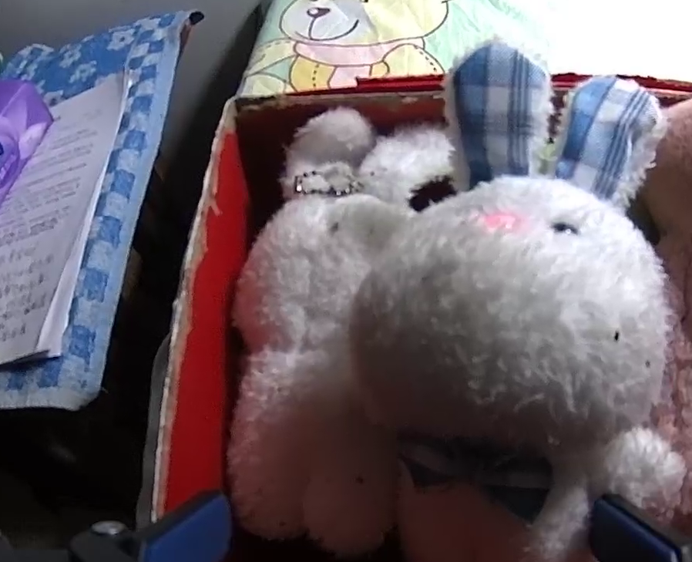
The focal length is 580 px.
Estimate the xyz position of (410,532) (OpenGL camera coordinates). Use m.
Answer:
(0.018, -0.073, -0.155)

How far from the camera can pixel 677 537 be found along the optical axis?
8.6 centimetres

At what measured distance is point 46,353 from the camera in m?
0.335

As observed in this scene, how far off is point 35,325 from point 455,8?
15.96 inches

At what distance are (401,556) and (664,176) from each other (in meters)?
0.153

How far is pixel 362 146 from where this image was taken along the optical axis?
0.682 ft

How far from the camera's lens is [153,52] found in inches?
19.60

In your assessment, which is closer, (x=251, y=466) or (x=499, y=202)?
(x=499, y=202)

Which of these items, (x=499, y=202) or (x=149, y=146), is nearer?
(x=499, y=202)

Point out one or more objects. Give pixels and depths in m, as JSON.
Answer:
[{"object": "white rabbit", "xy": [512, 324], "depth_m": 0.106}, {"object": "open notebook", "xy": [19, 247], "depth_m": 0.401}, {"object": "red cardboard box", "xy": [196, 324], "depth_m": 0.173}, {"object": "pale pink-white plush", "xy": [304, 340], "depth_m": 0.178}]

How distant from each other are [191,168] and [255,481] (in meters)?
0.611

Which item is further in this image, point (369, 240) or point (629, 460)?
point (369, 240)

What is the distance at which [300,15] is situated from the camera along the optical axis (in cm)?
47.0

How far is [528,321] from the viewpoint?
0.347 ft

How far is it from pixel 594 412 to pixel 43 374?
0.339 metres

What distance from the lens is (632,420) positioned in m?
0.114

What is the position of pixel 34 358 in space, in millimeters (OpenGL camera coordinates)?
(-207, -44, -337)

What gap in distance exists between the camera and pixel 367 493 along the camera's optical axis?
0.164 metres
